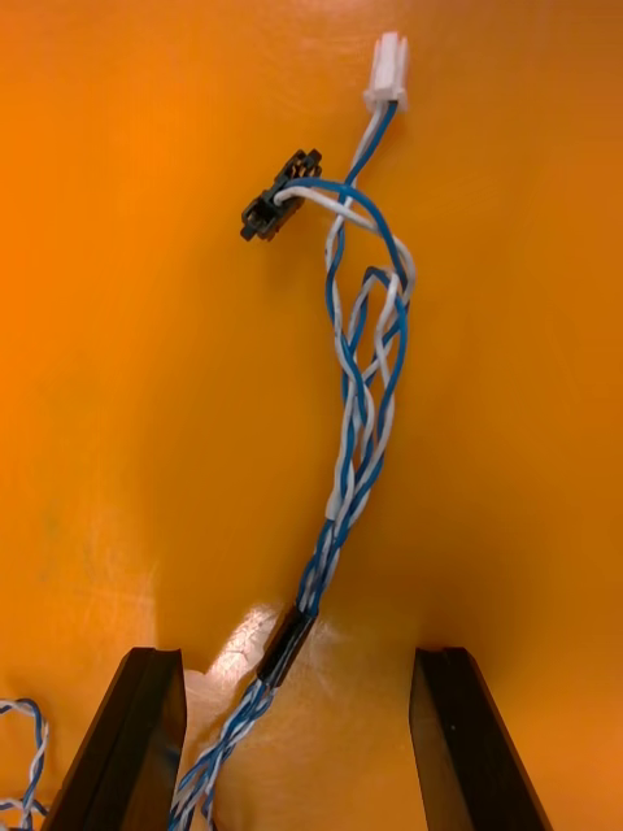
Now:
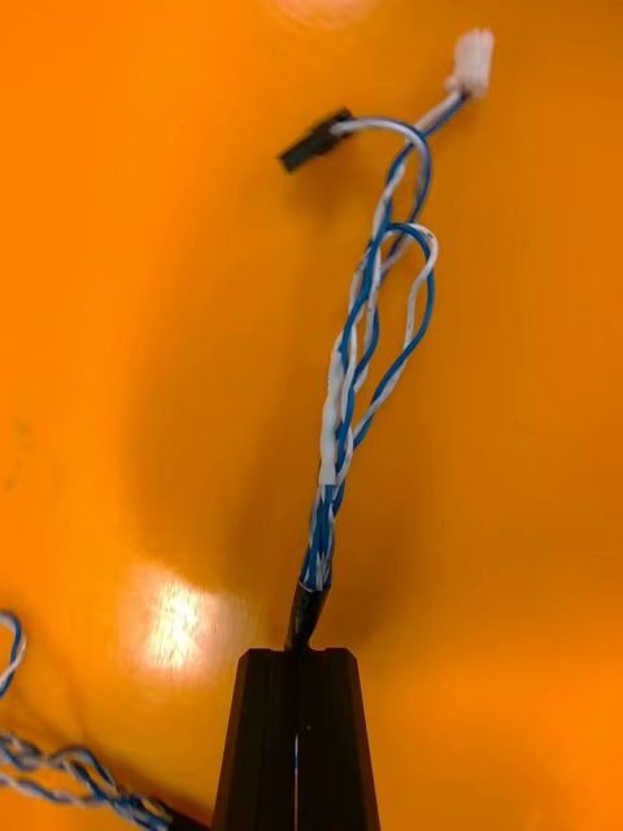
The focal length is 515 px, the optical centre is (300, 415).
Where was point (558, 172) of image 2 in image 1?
[596, 224]
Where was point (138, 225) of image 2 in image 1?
[136, 323]
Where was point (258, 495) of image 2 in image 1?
[284, 589]
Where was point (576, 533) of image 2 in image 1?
out of view
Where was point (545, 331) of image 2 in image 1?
[594, 404]
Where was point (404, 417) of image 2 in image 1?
[436, 504]
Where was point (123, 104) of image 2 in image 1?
[111, 203]
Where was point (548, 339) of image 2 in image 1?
[598, 412]
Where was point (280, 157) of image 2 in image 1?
moved
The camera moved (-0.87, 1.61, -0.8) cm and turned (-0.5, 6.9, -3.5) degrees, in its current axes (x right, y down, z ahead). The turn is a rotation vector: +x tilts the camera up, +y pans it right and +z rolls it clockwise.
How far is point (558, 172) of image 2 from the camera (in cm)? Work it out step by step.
In image 1: (596, 224)
Lens distortion: small
Corrected for the turn = (596, 224) rotated by (0.5, -6.9, 3.5) degrees = (530, 246)
Disparity in y = 246 - 172 = 74 px
Pixels from centre = 246 - 415 = -169 px
Depth = (focal length * move down - pixels from centre * move ahead) / disparity = (515 * 1.61 - (-169) * (-0.8)) / 74 = (829.15 - 135.2) / 74 = 693.95 / 74 = 9.4 cm
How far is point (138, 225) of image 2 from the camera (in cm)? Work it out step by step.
In image 1: (136, 323)
Lens distortion: small
Corrected for the turn = (136, 323) rotated by (0.5, -6.9, 3.5) degrees = (71, 302)
Disparity in y = 302 - 225 = 77 px
Pixels from centre = 302 - 415 = -113 px
Depth = (focal length * move down - pixels from centre * move ahead) / disparity = (515 * 1.61 - (-113) * (-0.8)) / 77 = (829.15 - 90.4) / 77 = 738.75 / 77 = 9.6 cm
